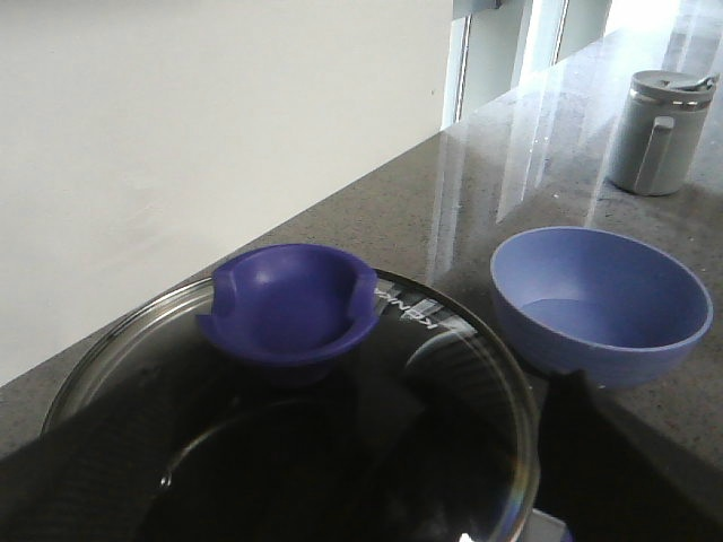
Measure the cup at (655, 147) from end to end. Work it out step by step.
Actual size ≈ 14.3 cm
Edges: (642, 194), (676, 72)
Size in pixels = √((676 - 642)² + (194 - 72)²) = 127 px
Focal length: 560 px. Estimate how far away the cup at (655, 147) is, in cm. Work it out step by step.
Depth = focal length × actual size / size in pixels = 560 × 14.3 / 127 = 63.1 cm
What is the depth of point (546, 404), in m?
0.114
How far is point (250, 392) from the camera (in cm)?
19.7
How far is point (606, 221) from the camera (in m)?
0.594
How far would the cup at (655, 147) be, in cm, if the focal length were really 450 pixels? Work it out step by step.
Depth = focal length × actual size / size in pixels = 450 × 14.3 / 127 = 50.7 cm
